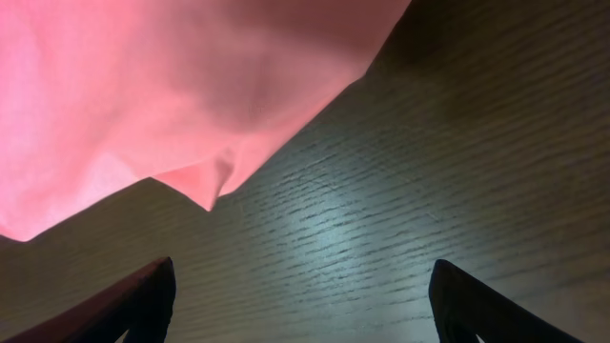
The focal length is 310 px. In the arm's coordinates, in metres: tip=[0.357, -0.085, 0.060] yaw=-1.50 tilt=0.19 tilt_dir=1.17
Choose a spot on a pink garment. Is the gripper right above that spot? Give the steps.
Pink garment: pixel (164, 90)
Going straight down, the gripper lands at: (326, 190)
Gap right in the picture ≈ -0.077 m
Gap up in the picture ≈ 0.052 m
Picture right, in the arm's axes = (cos(yaw), sin(yaw)) = (cos(-1.50), sin(-1.50)) = (0.071, -0.997)
Picture up, in the arm's axes = (-sin(yaw), cos(yaw)) = (0.997, 0.071)
Move = gap right * picture right + gap up * picture up = -0.077 * (0.071, -0.997) + 0.052 * (0.997, 0.071) = (0.046, 0.080) m
Goal = tip + move = (0.357, -0.085) + (0.046, 0.080) = (0.403, -0.005) m
Length of the move = sqrt(0.046^2 + 0.080^2) = 0.092 m
Lined up (within 0.02 m)? 0.092 >= 0.02, so no
